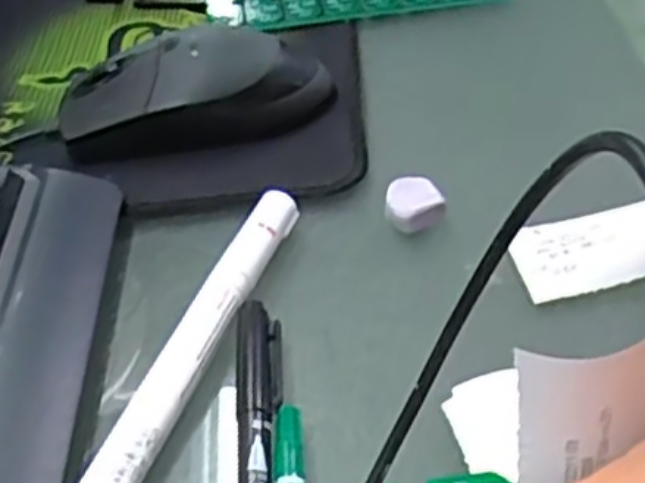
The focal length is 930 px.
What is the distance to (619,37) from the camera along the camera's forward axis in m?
0.429

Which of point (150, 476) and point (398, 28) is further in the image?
point (398, 28)

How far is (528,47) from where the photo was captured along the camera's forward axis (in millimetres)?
431

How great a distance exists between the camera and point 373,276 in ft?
1.076

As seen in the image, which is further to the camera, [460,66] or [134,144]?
[460,66]

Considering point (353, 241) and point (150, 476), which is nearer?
point (150, 476)

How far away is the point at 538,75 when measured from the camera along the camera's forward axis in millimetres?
414

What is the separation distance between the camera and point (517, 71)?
1.379 ft

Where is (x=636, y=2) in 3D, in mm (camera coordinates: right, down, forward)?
(153, -116, 452)

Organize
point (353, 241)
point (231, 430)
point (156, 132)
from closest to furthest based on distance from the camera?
point (231, 430)
point (353, 241)
point (156, 132)

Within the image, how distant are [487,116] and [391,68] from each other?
0.056 meters

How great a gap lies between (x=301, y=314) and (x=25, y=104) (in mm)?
195

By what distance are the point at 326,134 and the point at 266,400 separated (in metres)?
0.143

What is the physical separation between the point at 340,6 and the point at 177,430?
257 mm

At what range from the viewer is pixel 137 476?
26.1cm

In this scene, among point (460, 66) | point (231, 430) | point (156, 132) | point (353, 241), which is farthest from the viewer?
point (460, 66)

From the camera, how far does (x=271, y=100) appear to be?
1.272ft

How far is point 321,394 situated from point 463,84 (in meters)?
0.183

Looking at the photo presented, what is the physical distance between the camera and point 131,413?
0.272 m

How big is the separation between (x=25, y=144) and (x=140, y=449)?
0.190 m

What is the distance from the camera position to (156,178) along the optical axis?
1.230ft

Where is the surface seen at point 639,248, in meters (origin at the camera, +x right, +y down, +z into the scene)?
(0.107, 0.003, 0.314)

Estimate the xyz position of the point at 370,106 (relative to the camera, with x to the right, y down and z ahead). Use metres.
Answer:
(0.021, -0.059, 0.404)
